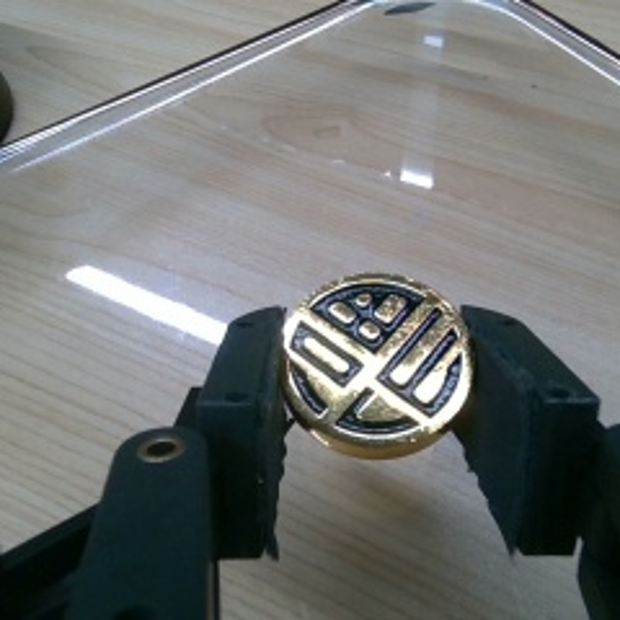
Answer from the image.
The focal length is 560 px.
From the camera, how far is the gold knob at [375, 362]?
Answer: 90mm
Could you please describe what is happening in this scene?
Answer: A black two-jawed gripper is holding a small round object between its jaws. Below it is a clear sheet or tray with raised edges, resting on a light wood-grain surface. Bright reflections of lights show on the clear material.
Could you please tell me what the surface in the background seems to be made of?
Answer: It seems to be made of light-coloured wood or a wood-effect material.
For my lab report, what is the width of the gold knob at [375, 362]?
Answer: 29mm
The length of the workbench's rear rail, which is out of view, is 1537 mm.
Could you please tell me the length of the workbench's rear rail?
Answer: 1537 mm
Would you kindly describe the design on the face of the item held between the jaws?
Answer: It has raised geometric bars and small rounded shapes set against dark recessed areas.
